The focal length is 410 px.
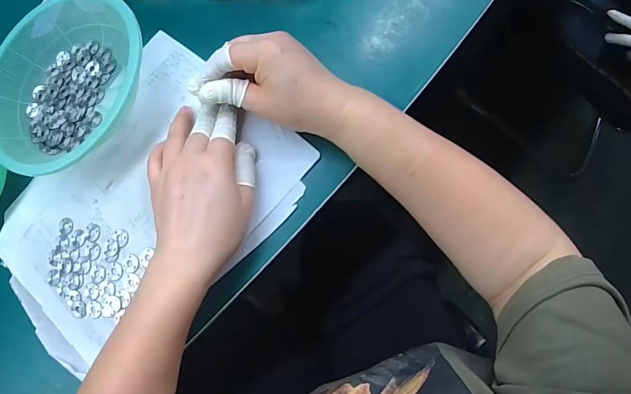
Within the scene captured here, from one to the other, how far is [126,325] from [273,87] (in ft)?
0.682

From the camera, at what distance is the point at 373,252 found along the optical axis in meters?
0.531

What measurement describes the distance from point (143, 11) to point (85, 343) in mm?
347

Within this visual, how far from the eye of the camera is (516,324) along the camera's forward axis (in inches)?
10.40

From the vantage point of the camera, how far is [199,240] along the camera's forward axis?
278mm

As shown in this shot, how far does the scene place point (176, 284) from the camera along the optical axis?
0.273 m

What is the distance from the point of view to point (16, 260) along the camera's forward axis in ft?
1.110

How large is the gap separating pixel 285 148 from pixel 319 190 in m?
0.045

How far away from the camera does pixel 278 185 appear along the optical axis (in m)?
0.339

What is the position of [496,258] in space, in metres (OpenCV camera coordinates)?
(0.143, 0.043, 0.294)

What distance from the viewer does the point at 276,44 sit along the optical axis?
0.927 ft

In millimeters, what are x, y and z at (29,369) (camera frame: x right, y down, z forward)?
(-292, 184, 325)

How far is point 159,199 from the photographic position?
295 millimetres

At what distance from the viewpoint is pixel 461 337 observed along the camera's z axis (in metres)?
0.531

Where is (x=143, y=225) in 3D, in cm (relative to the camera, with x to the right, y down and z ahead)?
(-15.2, 2.5, 34.1)
